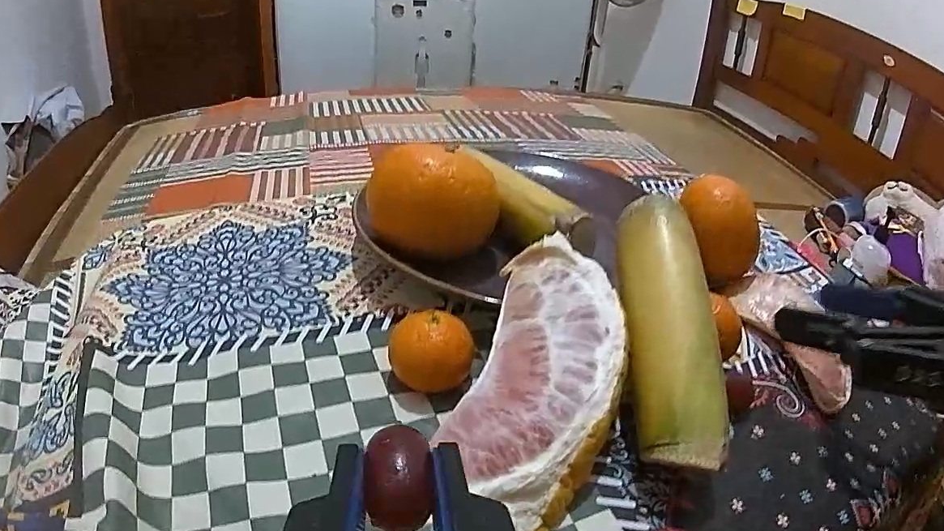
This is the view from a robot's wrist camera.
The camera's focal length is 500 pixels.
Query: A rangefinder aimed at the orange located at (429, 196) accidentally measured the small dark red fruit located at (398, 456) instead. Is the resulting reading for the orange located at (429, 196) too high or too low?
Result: too low
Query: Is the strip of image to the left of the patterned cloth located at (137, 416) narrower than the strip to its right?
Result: yes
